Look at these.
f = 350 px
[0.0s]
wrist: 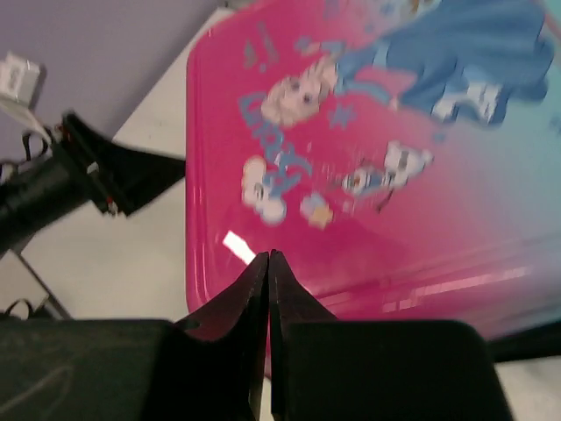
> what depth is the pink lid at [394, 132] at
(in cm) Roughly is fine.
Approx. 24 cm.
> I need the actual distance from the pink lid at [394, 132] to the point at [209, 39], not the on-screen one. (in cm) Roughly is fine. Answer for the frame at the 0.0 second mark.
Approx. 26 cm.
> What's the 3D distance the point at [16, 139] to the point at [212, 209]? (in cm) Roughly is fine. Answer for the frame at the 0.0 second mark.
Approx. 57 cm.
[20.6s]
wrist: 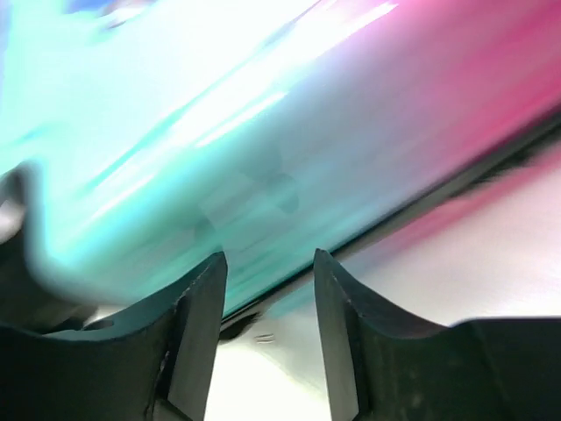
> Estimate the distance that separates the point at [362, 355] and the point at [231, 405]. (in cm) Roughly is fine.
Approx. 29 cm.
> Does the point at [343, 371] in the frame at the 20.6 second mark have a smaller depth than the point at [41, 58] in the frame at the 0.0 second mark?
Yes.
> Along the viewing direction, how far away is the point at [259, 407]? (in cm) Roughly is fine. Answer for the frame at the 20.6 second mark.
Approx. 29 cm.
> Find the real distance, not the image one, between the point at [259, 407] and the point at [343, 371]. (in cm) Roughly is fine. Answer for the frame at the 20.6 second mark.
Approx. 24 cm.
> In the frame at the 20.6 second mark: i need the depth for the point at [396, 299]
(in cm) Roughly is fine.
Approx. 26 cm.
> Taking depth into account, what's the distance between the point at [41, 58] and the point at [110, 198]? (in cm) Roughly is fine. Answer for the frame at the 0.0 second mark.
Approx. 48 cm.
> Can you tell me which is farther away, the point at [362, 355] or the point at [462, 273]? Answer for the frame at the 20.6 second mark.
The point at [462, 273].
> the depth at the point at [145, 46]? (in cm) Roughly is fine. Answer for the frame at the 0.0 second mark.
Approx. 73 cm.
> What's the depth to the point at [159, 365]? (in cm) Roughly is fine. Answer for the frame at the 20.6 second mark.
Approx. 7 cm.
